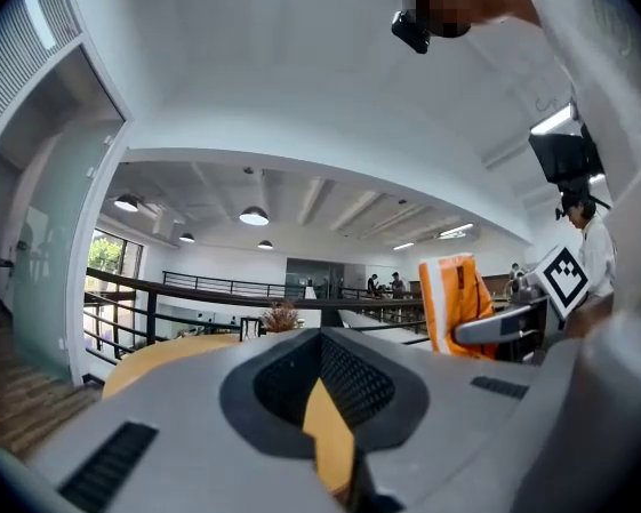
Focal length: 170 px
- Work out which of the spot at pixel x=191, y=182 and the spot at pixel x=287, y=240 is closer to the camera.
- the spot at pixel x=191, y=182
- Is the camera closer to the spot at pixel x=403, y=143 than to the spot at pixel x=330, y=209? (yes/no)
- yes
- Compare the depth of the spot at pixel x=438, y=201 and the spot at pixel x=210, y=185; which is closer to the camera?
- the spot at pixel x=438, y=201
